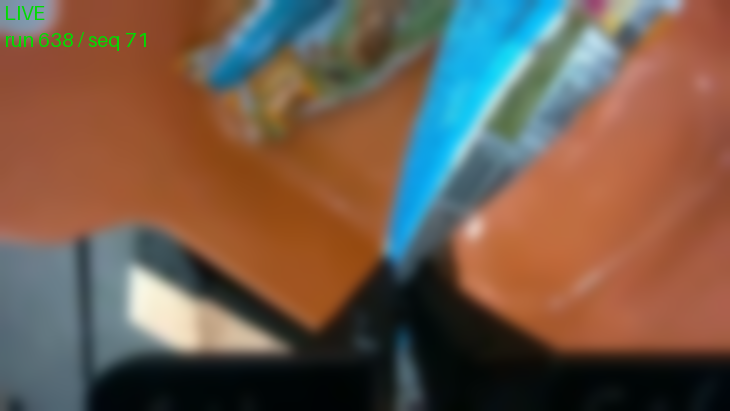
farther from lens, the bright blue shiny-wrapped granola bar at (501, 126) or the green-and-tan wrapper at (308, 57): The green-and-tan wrapper.
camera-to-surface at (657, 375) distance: 3.4 cm.
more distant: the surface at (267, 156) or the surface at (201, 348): The surface at (201, 348).
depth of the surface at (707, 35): 14.0 cm.
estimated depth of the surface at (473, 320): 6.7 cm.
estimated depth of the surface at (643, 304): 19.1 cm.
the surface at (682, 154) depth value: 15.7 cm.
